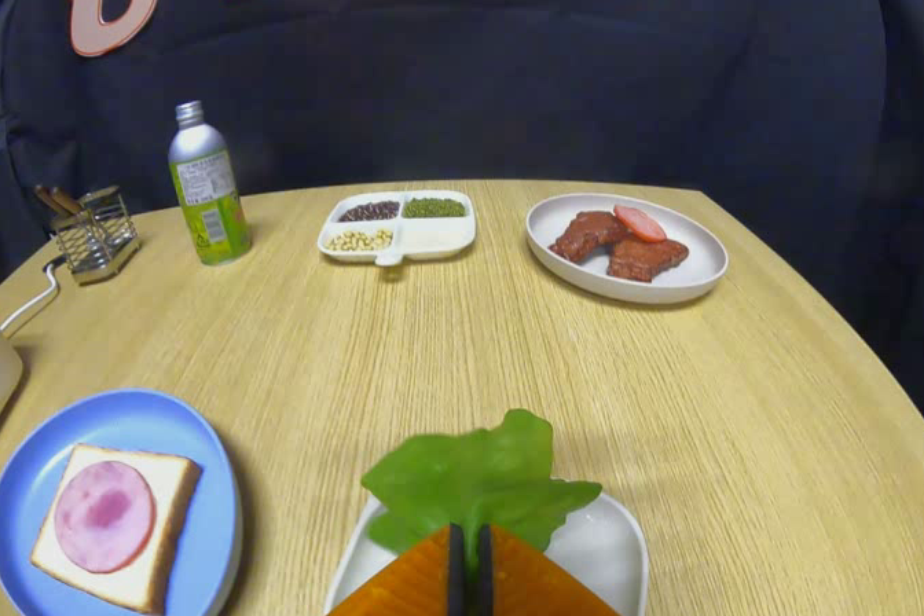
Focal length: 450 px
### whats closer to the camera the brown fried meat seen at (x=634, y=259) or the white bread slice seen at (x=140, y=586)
The white bread slice.

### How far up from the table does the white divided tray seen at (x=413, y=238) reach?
0.02m.

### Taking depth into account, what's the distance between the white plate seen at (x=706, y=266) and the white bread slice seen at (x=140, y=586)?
0.53m.

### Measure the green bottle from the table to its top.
0.19m.

